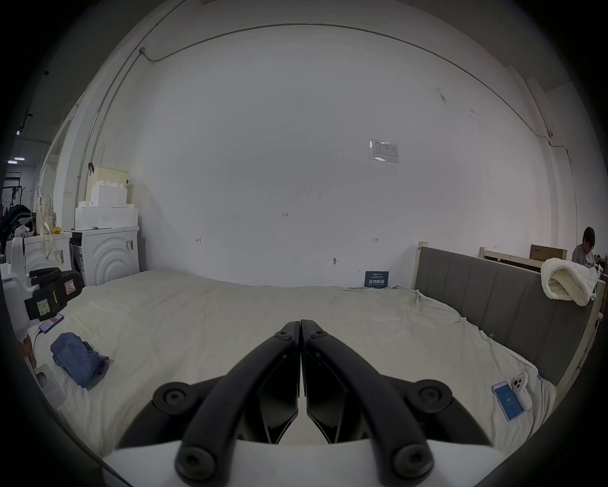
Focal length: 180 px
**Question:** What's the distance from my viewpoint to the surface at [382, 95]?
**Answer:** It's about 101.5 cm away.

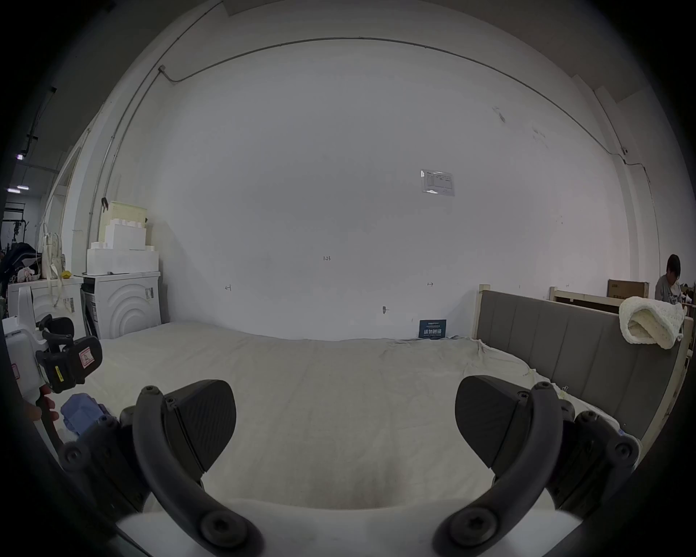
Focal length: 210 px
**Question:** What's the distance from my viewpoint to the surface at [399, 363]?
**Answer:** It's about 80.2 cm away.

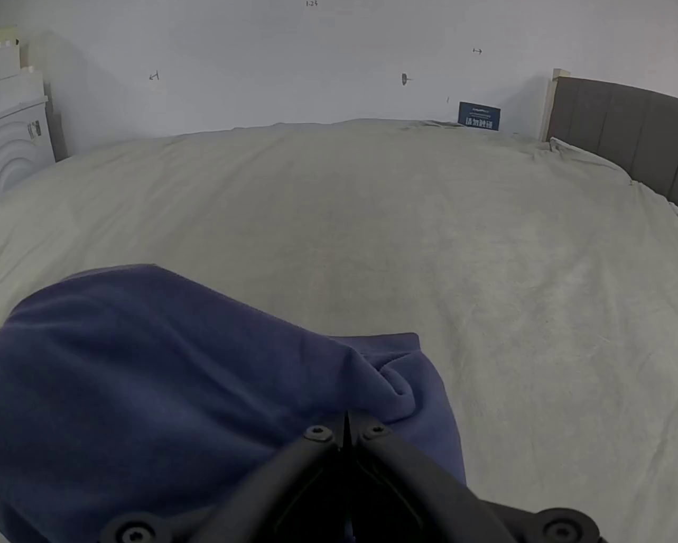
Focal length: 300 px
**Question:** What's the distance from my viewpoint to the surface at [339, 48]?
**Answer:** It's about 86.9 cm away.

